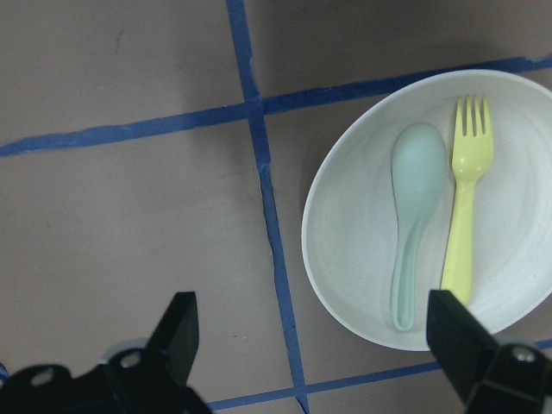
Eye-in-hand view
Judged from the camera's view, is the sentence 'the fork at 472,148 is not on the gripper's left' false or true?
True

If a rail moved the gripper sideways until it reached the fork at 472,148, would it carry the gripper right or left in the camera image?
Right

